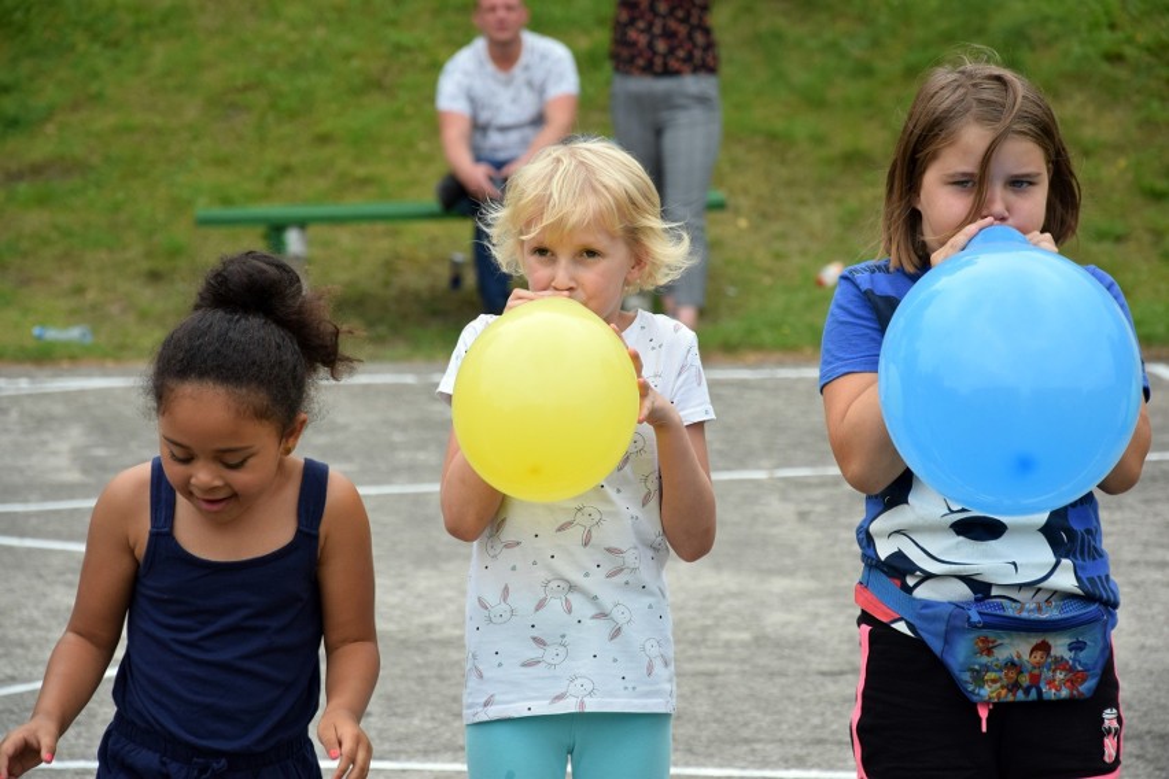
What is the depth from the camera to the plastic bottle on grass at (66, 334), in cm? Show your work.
Edge pixels: (31, 334), (93, 334)
True size across the line of sight ≈ 38.2 cm
Apparent size = 93 - 31 = 62 px
Focal length ≈ 1670 px
Distance = focal length · true size / apparent size = 1670 · 38.2 / 62 = 1028.9 cm
